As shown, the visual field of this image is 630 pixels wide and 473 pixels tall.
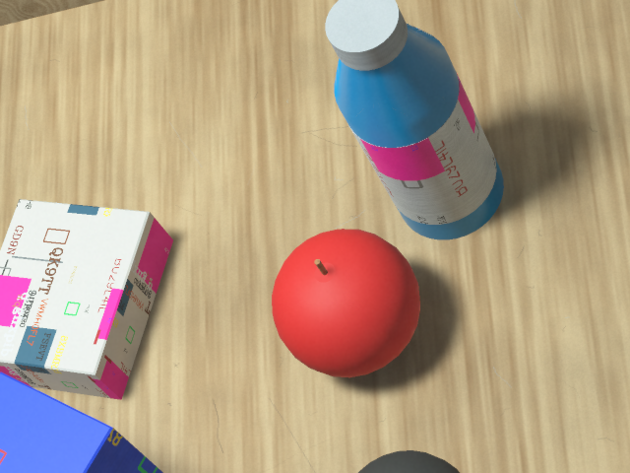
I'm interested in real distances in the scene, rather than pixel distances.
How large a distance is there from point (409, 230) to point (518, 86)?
0.282ft

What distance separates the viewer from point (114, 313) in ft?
2.566

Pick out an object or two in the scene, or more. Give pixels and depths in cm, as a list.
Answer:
- box (77,294): 79.3 cm

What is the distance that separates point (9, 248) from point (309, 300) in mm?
173

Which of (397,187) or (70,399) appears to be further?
(70,399)

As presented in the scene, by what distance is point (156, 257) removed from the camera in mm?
812

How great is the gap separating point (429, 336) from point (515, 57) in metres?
0.145

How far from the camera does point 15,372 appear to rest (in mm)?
800

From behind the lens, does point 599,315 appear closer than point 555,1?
Yes

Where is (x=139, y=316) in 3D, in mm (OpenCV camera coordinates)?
(-81, 37, 803)

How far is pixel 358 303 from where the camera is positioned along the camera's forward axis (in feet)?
2.350

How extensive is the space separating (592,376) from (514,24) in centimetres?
18.7

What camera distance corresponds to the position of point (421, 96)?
27.29 inches

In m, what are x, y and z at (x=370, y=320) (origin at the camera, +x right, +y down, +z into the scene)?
(0.023, 0.035, 0.717)

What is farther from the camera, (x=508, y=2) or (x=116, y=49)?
(x=116, y=49)

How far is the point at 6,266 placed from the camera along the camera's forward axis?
2.669 ft

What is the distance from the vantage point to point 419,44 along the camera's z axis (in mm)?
691

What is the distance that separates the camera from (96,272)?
79.5 cm
